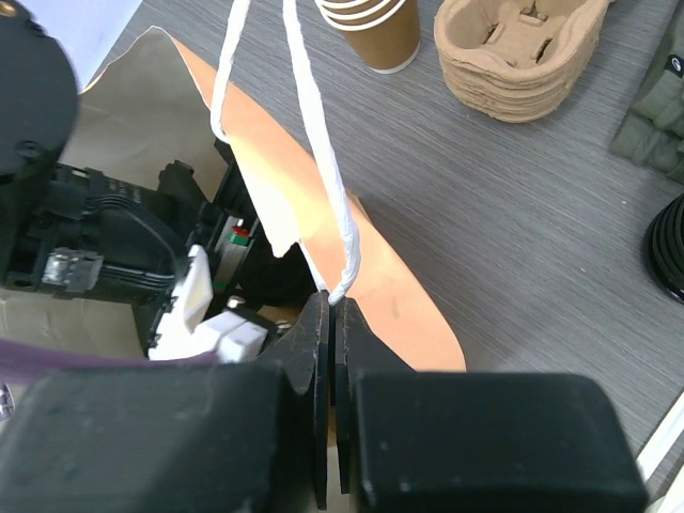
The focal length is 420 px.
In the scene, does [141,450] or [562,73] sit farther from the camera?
[562,73]

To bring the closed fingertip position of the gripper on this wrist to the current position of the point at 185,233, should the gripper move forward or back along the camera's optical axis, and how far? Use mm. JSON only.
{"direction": "forward", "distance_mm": 40}

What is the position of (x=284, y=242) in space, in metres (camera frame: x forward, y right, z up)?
(0.163, -0.023, 0.005)

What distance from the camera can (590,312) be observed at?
0.332 meters

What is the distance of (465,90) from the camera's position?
336 millimetres

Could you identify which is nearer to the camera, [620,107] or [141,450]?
[141,450]

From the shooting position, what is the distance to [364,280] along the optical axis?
17.7 centimetres

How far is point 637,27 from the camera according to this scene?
357 mm

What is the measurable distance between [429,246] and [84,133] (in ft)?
0.923

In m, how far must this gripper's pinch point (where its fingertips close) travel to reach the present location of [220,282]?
0.062

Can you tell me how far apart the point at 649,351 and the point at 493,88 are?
0.231 m

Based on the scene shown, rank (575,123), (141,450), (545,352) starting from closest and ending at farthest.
(141,450) < (545,352) < (575,123)

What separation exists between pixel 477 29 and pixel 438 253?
0.187m

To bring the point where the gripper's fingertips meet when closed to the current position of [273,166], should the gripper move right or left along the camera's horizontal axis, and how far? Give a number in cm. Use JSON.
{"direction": "left", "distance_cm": 2.6}

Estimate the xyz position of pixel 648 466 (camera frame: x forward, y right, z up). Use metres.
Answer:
(0.300, 0.220, -0.152)

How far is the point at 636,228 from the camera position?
33.1cm

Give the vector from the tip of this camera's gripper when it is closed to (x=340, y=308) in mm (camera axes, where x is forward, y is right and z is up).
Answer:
(-22, 2, 2)

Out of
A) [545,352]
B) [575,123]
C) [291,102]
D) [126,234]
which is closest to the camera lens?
[126,234]

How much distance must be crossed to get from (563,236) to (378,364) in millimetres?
320

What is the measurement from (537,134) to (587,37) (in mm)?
103

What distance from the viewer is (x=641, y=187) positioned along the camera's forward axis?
0.334 m

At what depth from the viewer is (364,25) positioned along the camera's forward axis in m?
0.351

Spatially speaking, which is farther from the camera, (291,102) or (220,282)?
(291,102)

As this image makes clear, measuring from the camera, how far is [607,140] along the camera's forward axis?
35.0cm

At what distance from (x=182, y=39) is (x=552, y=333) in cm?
57.4

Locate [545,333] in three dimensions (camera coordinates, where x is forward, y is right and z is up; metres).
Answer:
(0.342, 0.166, -0.064)

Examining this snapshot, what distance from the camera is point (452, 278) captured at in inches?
14.84
